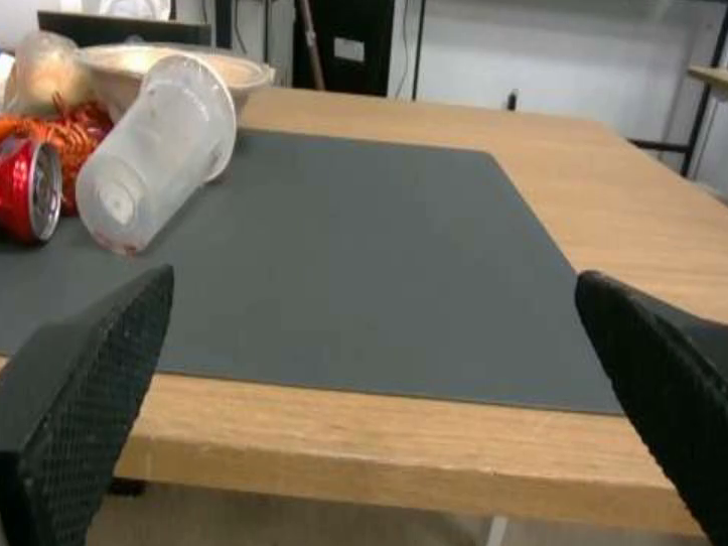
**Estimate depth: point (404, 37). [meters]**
2.820 m

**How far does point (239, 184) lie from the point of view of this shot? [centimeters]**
46.3 cm

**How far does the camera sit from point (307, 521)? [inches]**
45.2 in

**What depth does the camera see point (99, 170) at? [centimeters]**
31.7 cm

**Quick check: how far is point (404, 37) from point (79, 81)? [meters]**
2.503 m

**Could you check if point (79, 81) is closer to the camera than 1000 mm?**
Yes

